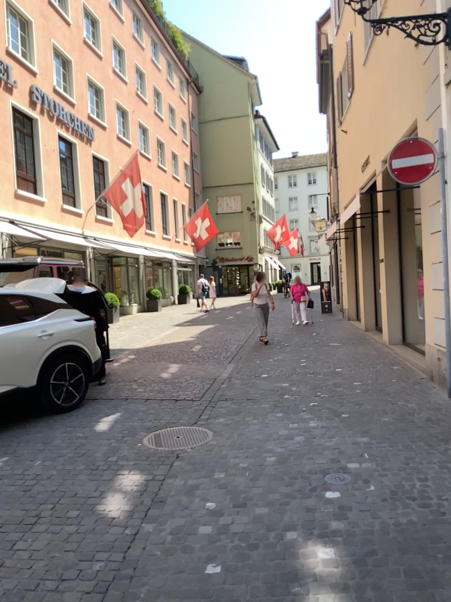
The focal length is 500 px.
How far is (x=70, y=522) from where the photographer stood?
10.9 feet

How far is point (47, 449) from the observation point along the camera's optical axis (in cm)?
476

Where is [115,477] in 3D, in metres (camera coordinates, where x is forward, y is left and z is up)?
(4.03, 0.90, -1.44)

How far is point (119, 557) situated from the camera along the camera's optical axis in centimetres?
288

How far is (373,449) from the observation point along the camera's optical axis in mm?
4266

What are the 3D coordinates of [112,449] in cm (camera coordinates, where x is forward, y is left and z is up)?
(467, 107, -141)

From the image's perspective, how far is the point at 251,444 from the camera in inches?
182

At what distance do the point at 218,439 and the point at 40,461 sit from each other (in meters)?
1.64

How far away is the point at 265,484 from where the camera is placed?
12.3 feet

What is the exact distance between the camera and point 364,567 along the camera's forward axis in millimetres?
2607

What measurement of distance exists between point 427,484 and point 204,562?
173cm

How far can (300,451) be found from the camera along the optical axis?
14.3 ft

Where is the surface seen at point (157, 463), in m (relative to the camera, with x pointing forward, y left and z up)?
(4.30, 0.60, -1.42)

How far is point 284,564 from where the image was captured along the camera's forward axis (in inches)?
106
